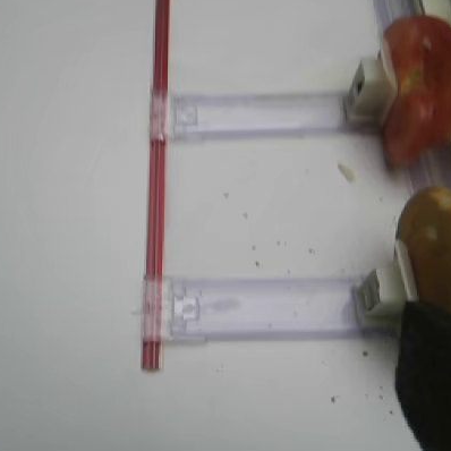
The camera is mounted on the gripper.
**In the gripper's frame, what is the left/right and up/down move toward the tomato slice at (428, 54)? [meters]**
Right: 0.145 m, then up: 0.038 m

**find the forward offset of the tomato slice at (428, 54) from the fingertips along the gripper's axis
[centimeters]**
Around 23.7 cm

